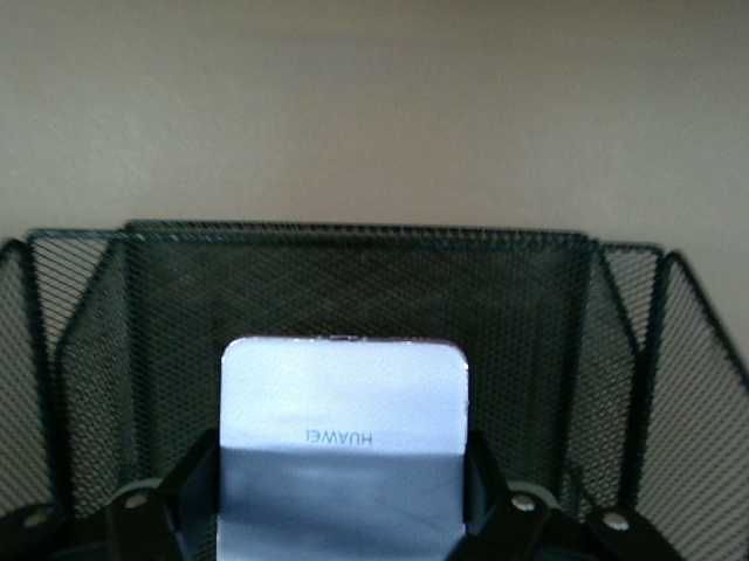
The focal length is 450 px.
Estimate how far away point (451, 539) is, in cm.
13.6
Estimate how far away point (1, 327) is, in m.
0.15
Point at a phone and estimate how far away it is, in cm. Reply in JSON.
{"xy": [344, 422], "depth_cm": 13.8}
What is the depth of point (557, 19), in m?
0.23
